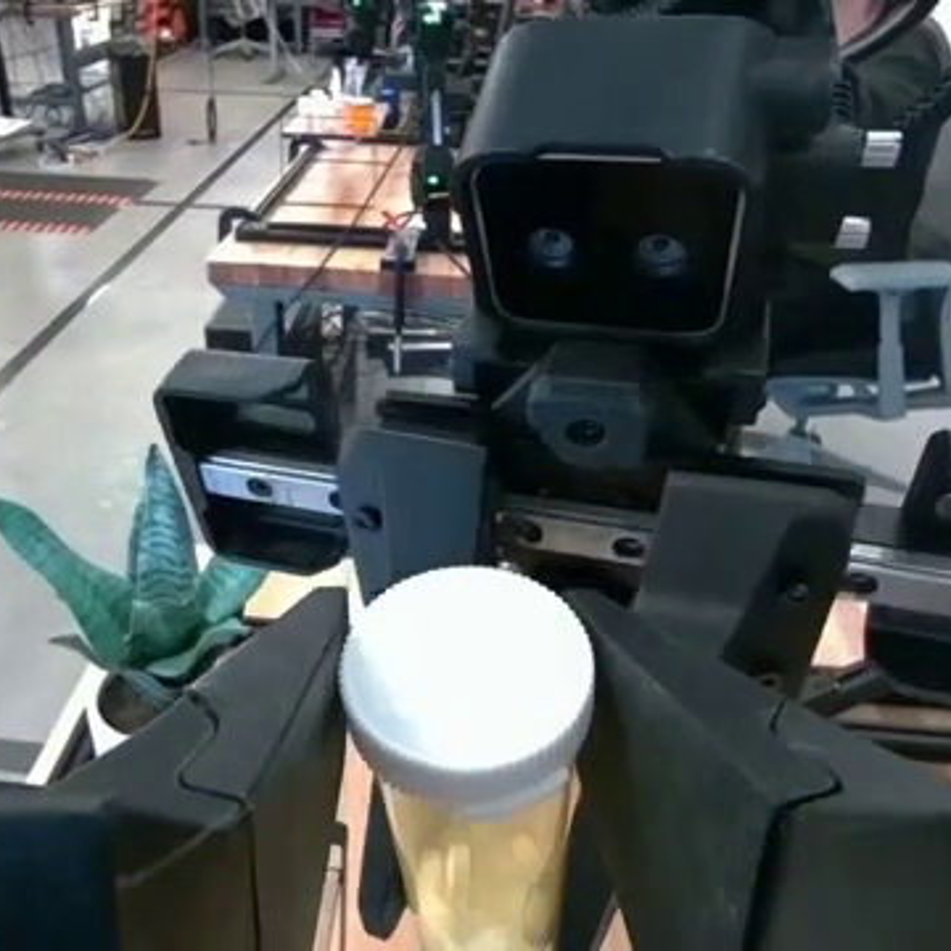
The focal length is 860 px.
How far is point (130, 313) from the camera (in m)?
3.503
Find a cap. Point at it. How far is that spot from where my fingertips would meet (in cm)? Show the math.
Where the fingertips would meet: pixel (470, 632), depth ≈ 11.0 cm
Cap: pixel (466, 796), depth ≈ 8.5 cm
Ahead = object depth - fingertip depth = 8.5 - 11.0 = -2.5 cm
Right of the fingertips ≈ -0.3 cm
Down from the fingertips ≈ 1.2 cm
Straight-line distance = √(ahead² + right² + down²) = √((-2.5)² + (-0.3)² + 1.2²) = 2.8 cm
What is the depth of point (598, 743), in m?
0.091
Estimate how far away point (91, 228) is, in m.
4.367
